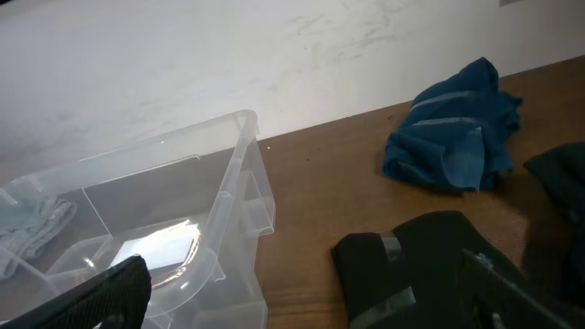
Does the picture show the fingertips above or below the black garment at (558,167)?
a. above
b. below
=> b. below
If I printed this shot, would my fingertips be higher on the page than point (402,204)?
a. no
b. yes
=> a. no
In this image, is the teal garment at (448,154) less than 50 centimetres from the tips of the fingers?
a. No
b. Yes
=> b. Yes
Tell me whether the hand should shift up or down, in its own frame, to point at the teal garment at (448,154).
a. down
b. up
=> a. down
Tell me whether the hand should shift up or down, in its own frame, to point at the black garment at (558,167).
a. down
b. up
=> a. down
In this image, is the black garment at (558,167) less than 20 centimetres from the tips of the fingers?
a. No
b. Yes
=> a. No
